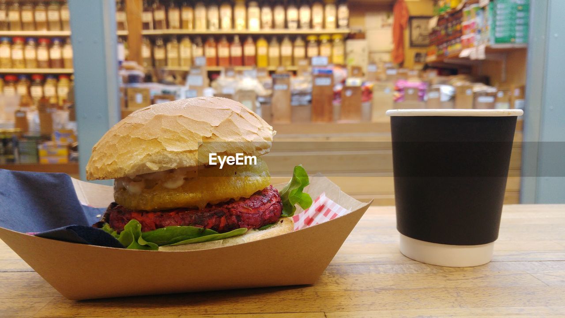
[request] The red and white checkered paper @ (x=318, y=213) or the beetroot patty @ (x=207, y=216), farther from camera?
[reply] The red and white checkered paper.
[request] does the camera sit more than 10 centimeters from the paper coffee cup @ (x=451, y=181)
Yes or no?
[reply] Yes.
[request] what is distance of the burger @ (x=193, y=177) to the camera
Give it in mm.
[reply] 295 millimeters.
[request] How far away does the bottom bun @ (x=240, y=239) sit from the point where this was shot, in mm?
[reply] 288 millimeters.
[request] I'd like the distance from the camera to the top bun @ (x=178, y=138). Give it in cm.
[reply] 27.9 centimeters.
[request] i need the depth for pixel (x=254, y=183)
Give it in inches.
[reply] 12.3 inches.
